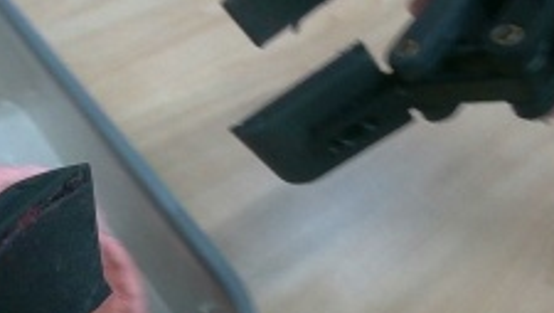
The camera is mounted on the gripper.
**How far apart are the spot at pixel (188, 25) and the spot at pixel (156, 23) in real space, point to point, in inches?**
0.9

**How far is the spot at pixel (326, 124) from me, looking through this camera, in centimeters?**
12.7

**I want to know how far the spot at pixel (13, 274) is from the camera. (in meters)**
0.068

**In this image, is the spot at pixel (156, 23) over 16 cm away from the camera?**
yes

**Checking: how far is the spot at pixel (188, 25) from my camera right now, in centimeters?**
37.8

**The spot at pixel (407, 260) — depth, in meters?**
0.265

